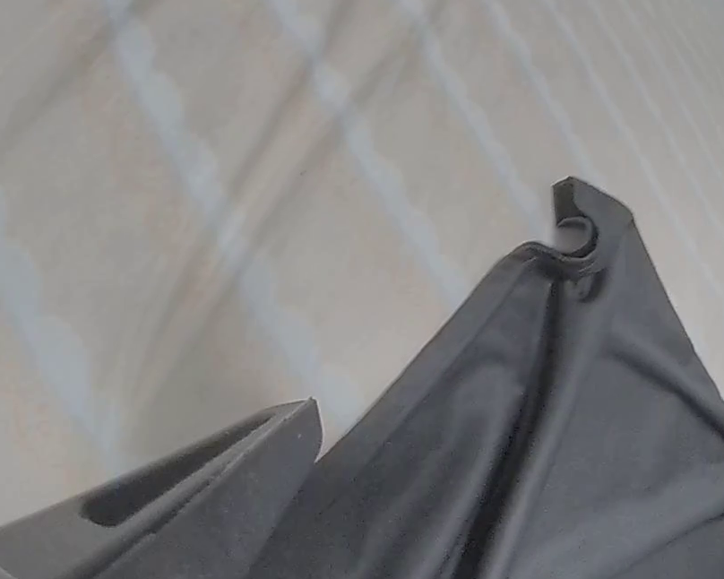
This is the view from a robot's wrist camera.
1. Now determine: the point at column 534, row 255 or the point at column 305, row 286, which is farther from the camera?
the point at column 534, row 255
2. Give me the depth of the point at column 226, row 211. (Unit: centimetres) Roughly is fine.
~19 cm
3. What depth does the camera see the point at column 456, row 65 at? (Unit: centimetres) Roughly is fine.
~25 cm
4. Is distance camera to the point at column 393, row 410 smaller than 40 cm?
yes
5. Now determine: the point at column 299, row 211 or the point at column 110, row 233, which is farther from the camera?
the point at column 299, row 211
